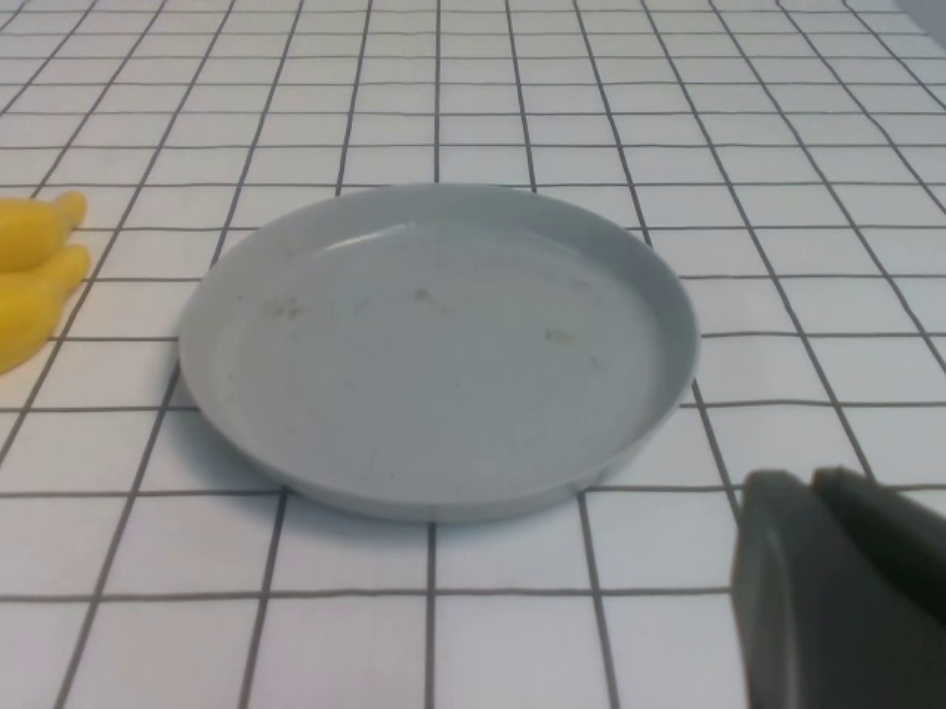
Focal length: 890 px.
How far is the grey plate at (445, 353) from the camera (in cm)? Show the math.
Real size ≈ 18.9 cm
Opposite edges: (181, 353), (696, 353)
Size in the image = 696 - 181 = 515 px
Depth = focal length · real size / size in the image = 890 · 18.9 / 515 = 32.7 cm
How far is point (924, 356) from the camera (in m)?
0.360
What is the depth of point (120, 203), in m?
0.441
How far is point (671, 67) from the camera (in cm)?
57.5
